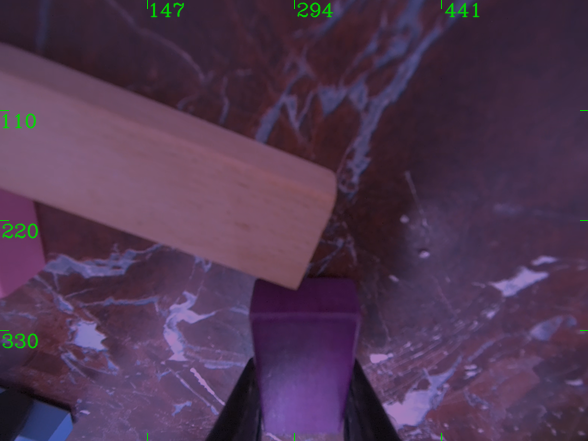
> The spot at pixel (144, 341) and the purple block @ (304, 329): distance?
0.078 meters.
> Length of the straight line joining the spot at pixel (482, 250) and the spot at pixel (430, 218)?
0.017 meters.
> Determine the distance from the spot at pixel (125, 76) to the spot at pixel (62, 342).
0.119 meters.
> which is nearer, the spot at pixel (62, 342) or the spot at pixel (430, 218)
The spot at pixel (430, 218).
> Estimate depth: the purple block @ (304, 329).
0.066 meters.
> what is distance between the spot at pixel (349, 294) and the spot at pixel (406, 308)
0.023 meters.
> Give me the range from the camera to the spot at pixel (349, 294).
0.069 meters.
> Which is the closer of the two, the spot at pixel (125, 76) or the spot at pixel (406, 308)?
The spot at pixel (125, 76).
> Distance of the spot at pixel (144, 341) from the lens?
0.106 meters.
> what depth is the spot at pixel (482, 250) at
0.065 meters.
